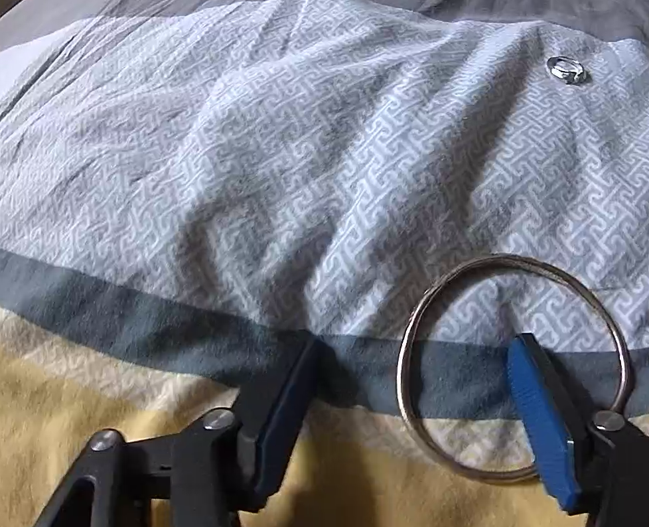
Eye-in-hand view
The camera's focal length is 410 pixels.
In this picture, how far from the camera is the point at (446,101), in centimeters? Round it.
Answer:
I'd say 14 centimeters.
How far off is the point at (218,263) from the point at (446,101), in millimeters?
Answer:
Somewhere around 100 millimeters.
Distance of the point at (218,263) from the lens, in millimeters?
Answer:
It's 122 millimeters away.
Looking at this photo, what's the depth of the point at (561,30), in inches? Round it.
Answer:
Its depth is about 7 inches.
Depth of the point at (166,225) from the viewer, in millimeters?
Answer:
Close to 131 millimeters.
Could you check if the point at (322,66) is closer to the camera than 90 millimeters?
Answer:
No
